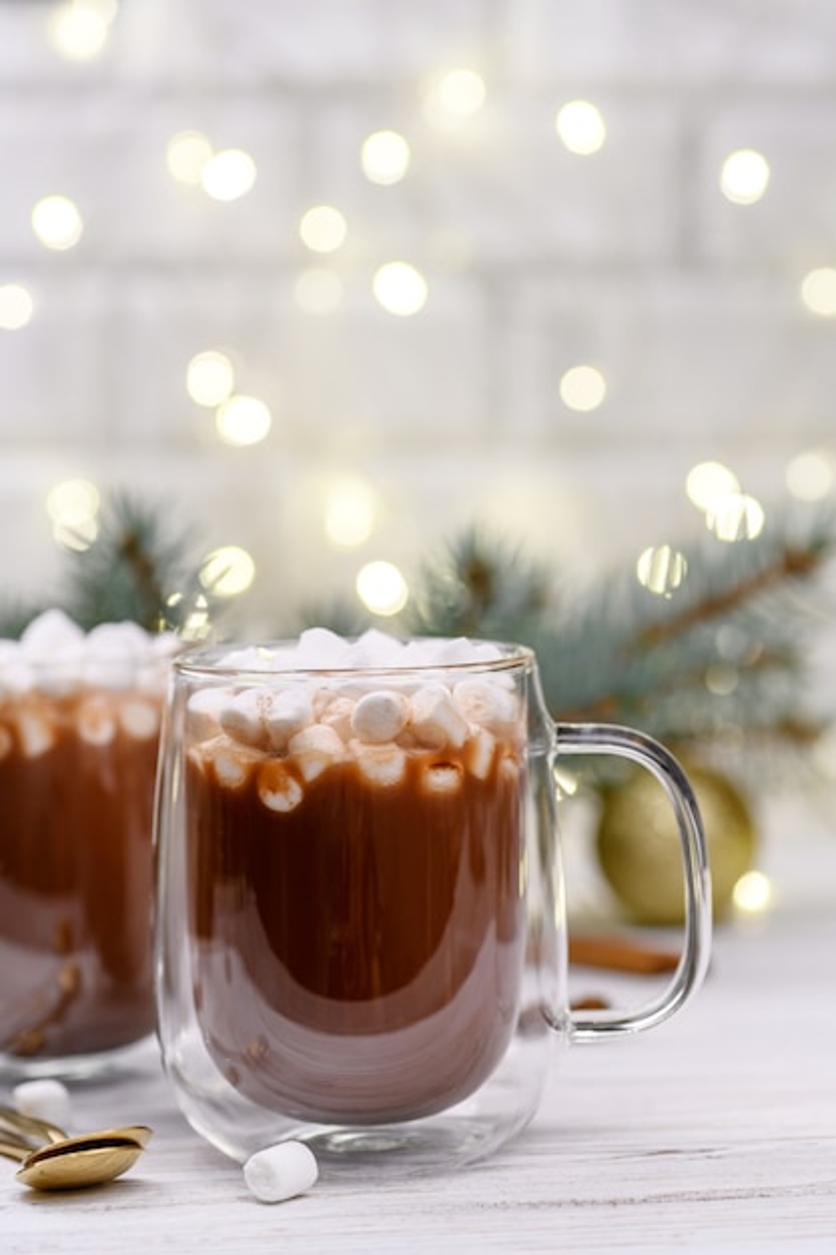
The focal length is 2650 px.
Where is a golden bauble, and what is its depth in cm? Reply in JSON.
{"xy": [658, 845], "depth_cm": 83.2}
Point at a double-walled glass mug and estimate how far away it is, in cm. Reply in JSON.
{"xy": [377, 899], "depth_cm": 57.0}
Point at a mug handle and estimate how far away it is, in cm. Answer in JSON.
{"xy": [688, 857], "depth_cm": 59.7}
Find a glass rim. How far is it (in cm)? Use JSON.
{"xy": [409, 668], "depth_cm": 57.0}
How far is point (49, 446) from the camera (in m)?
1.014
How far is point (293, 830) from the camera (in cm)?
56.9
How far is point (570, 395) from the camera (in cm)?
102.1
